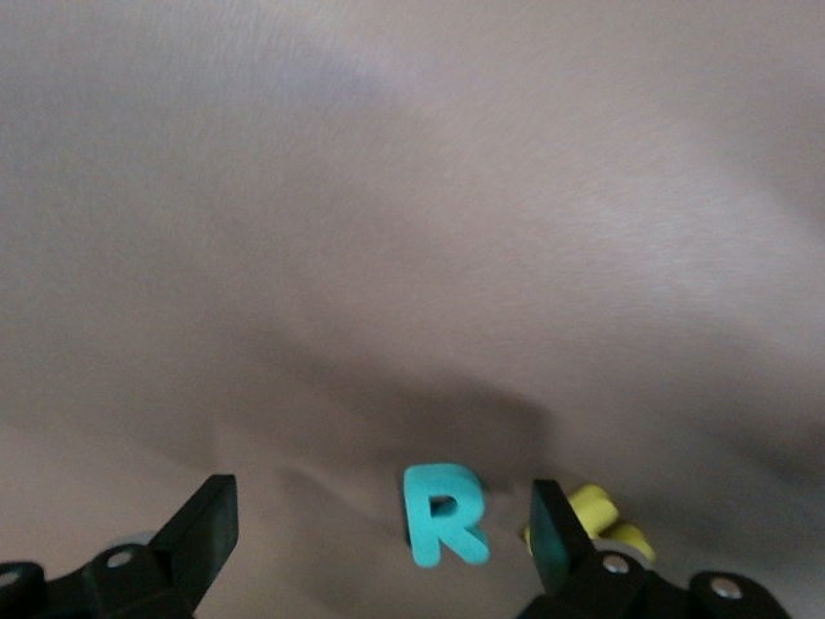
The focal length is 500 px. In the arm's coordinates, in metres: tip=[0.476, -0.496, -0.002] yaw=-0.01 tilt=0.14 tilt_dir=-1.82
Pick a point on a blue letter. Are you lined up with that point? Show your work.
Blue letter: pixel (447, 521)
Where the gripper would land: (386, 497)
Gap right in the picture ≈ 0.021 m
Gap up in the picture ≈ -0.005 m
Picture right, in the arm's axes = (cos(yaw), sin(yaw)) = (cos(-0.01), sin(-0.01)) = (1.000, -0.010)
Picture up, in the arm's axes = (-sin(yaw), cos(yaw)) = (0.010, 1.000)
Move = gap right * picture right + gap up * picture up = 0.021 * (1.000, -0.010) + (-0.005) * (0.010, 1.000) = (0.021, -0.005) m
Target = tip + move = (0.476, -0.496) + (0.021, -0.005) = (0.497, -0.501) m
Distance to move = sqrt(0.021^2 + (-0.005)^2) = 0.022 m
Lined up (within 0.02 m)? 0.022 >= 0.02, so no
